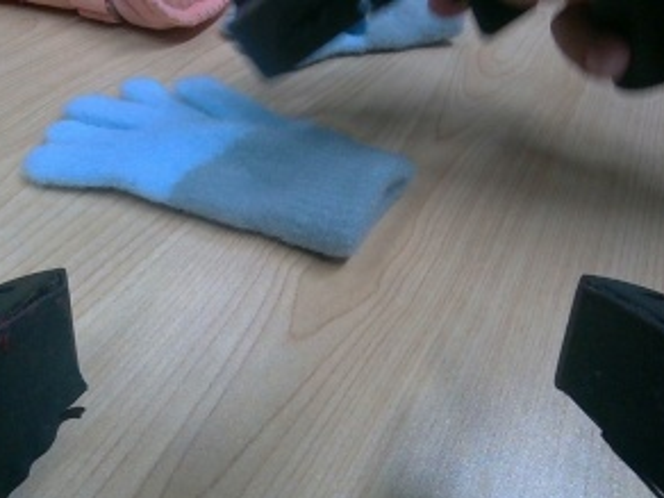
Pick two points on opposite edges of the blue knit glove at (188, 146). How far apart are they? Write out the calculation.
Physical size ~ 13.6 cm
Edge pixels: (65, 116), (396, 198)
Size in pixels = sqrt((396 - 65)**2 + (198 - 116)**2) = 341 px
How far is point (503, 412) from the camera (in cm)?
13.3
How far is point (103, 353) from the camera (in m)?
0.135
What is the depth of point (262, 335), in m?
0.143
